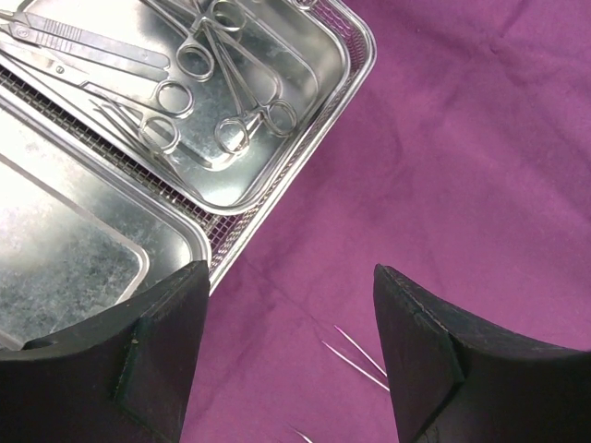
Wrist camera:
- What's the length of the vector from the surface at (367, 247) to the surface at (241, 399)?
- Close to 154 mm.
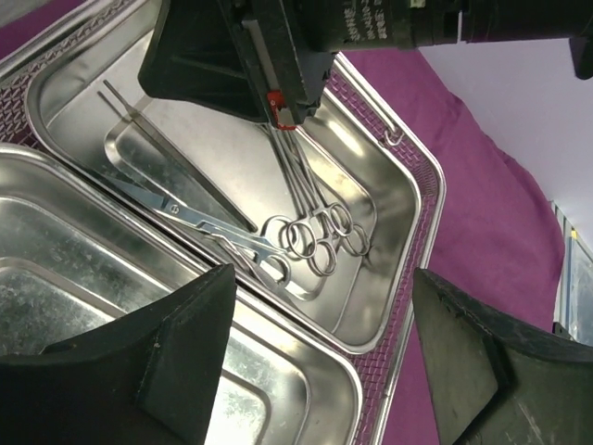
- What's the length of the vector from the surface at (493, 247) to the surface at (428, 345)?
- Close to 407 mm.
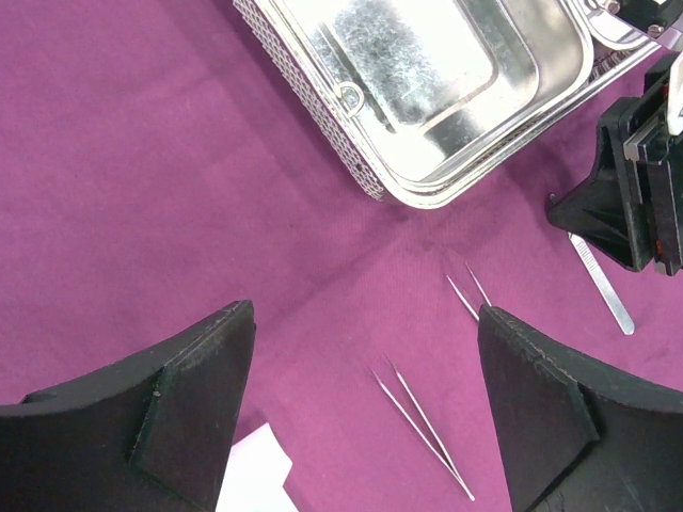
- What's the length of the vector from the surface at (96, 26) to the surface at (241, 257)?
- Close to 157 mm.
